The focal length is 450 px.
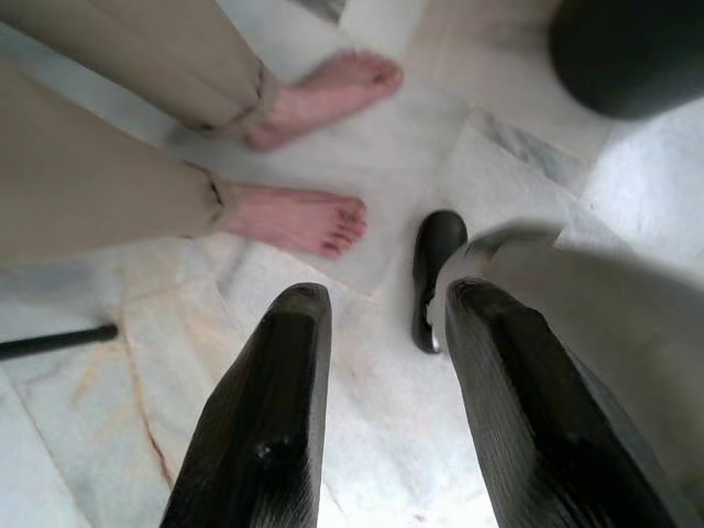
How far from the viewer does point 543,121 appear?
2.124 feet

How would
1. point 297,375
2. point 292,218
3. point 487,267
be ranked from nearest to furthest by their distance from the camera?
point 297,375 → point 487,267 → point 292,218

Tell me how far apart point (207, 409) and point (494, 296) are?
54 millimetres

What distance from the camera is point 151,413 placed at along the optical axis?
2.159ft

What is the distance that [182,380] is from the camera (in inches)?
25.83

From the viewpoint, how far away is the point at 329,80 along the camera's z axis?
1.993 ft

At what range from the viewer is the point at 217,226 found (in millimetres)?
529

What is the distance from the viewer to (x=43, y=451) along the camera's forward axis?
666mm

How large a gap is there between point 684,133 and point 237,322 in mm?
712

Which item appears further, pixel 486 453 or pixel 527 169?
pixel 527 169

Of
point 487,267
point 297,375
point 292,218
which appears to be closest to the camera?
point 297,375

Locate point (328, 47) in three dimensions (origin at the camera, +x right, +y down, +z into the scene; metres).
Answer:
(-0.041, -0.317, 0.658)

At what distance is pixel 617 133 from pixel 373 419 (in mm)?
546

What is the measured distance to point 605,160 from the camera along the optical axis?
643 millimetres

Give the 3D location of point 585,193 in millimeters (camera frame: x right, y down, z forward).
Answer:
(331, -99, 640)

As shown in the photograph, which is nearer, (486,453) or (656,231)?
(486,453)

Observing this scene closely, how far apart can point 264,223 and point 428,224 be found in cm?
22.3

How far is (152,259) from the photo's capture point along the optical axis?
66.0 cm

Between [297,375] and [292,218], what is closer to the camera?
[297,375]

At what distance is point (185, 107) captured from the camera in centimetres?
45.1

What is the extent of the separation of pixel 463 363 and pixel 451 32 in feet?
2.25

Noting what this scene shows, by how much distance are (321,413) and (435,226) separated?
55.0cm

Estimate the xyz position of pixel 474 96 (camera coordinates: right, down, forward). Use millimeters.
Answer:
(174, -243, 652)
